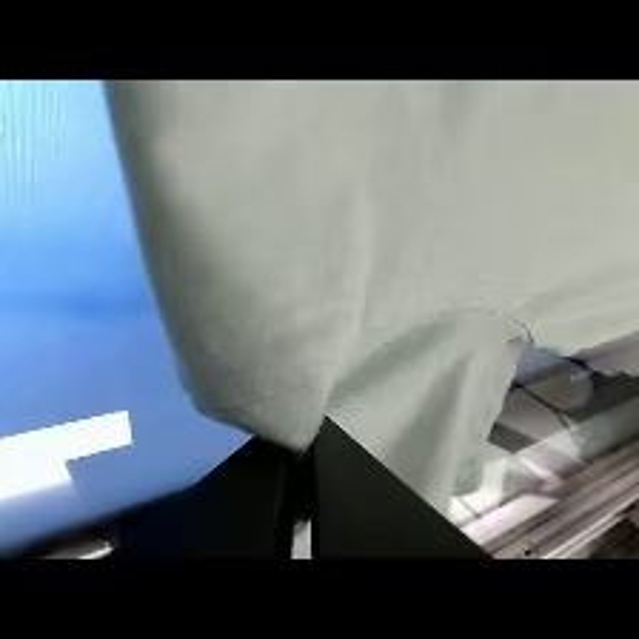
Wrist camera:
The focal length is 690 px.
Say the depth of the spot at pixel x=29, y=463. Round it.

The spot at pixel x=29, y=463 sits about 20 centimeters away.

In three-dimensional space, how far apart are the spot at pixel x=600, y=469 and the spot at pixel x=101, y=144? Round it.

Approximately 43 centimeters.

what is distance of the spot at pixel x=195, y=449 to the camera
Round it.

Somewhere near 24 centimeters.

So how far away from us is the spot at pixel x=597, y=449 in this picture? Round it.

It's roughly 44 centimeters from the lens.

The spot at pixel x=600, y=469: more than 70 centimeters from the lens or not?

no

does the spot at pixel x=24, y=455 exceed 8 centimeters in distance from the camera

yes

